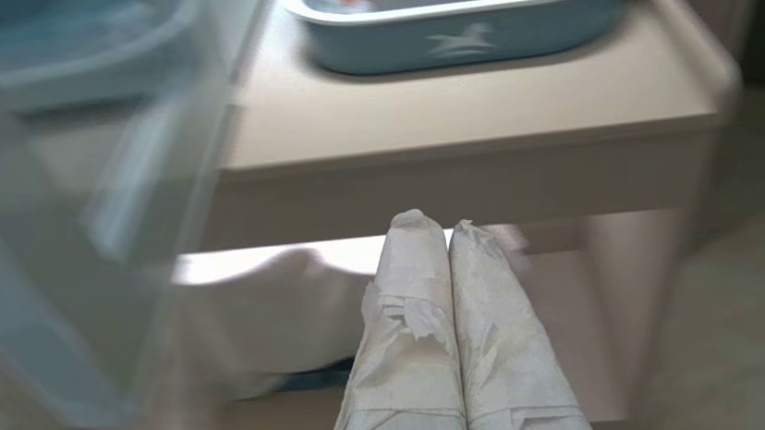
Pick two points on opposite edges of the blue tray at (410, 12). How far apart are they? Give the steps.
Physical span ≈ 32.6 cm
Edges: (290, 12), (625, 12)
Span in the image = 625 − 290 = 335 px
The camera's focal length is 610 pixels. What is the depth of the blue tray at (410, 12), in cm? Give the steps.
Depth = focal length × physical span ÷ span in the image = 610 × 32.6 ÷ 335 = 59.4 cm
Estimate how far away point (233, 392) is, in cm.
92.4
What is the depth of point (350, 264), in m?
0.768
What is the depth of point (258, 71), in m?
0.639
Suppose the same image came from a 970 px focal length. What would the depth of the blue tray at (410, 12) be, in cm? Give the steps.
Depth = focal length × physical span ÷ span in the image = 970 × 32.6 ÷ 335 = 94.4 cm
